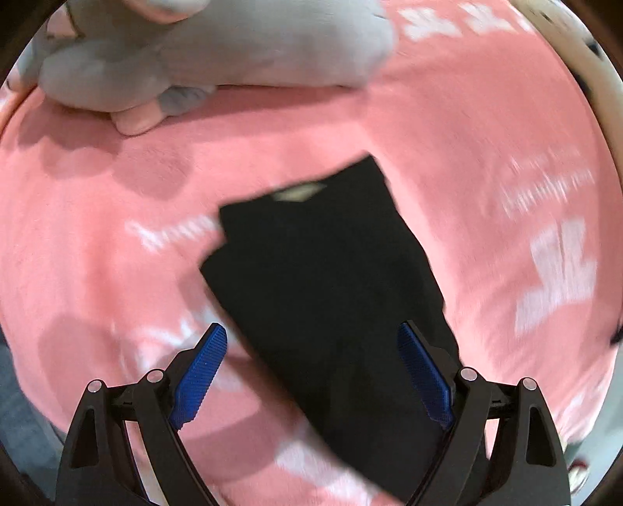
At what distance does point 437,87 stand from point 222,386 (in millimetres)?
494

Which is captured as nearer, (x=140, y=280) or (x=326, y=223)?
(x=140, y=280)

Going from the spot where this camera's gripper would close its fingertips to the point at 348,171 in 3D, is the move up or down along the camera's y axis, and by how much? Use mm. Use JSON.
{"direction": "up", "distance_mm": 107}

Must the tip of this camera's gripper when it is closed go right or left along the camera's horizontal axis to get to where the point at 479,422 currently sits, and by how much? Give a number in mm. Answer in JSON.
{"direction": "right", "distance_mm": 49}

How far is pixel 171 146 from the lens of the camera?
0.147 m

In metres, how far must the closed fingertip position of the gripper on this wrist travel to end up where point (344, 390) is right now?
0.056

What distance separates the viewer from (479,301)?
1.277 feet

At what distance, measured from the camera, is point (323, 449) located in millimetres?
146

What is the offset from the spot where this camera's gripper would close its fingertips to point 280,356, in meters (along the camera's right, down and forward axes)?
(-0.019, 0.023, 0.007)

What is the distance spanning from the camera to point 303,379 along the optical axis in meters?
0.139

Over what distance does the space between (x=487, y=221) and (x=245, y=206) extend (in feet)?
1.328

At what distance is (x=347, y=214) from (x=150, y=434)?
17.2 centimetres

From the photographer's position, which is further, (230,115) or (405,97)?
(405,97)

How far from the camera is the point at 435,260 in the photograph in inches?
14.42

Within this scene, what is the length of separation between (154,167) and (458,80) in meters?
0.464

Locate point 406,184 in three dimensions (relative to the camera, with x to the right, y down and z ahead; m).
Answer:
(0.155, -0.126, 0.364)

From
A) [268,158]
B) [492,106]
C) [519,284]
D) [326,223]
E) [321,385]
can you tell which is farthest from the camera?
[519,284]

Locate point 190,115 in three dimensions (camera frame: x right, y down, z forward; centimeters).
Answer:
(-10.5, -12.5, 16.1)

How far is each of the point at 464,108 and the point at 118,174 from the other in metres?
0.476

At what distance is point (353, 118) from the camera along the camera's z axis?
0.329 meters

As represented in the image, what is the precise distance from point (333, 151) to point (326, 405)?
10.31 inches

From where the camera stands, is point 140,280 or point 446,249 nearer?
point 140,280

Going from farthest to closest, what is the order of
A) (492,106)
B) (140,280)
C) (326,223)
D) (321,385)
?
1. (492,106)
2. (326,223)
3. (321,385)
4. (140,280)

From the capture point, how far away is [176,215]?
141mm

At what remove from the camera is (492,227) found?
0.344m

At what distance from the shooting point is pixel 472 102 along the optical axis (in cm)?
28.1

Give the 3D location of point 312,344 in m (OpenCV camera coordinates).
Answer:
(0.000, 0.052, 0.143)
